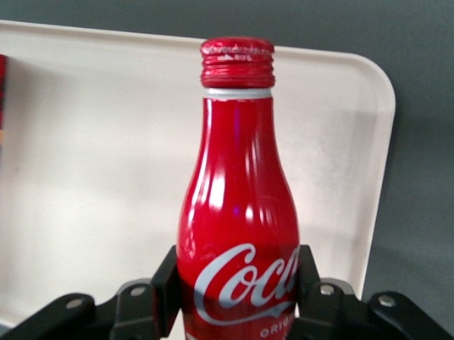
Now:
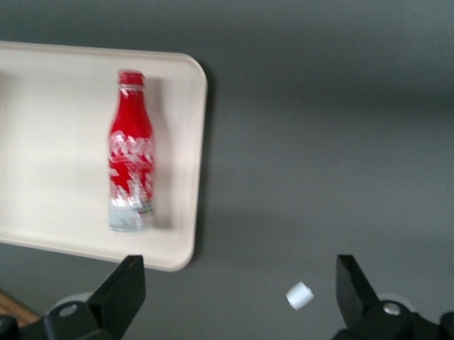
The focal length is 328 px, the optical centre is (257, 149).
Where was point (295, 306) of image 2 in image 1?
out of view
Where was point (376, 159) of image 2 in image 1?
out of view
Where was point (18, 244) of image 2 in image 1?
hidden
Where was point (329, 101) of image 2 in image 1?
out of view
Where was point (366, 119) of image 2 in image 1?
out of view
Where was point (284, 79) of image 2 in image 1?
out of view
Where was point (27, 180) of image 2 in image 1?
[69, 237]
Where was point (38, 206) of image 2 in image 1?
[82, 280]
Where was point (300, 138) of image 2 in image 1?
out of view
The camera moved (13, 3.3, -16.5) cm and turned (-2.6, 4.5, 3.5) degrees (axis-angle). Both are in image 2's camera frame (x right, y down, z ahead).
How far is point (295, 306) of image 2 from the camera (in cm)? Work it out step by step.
Same point in image 1: out of view, so can't triangulate
Estimated depth ≈ 39.8 cm
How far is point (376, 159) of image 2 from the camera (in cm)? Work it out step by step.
Same point in image 1: out of view, so can't triangulate
Estimated depth ≈ 37.8 cm
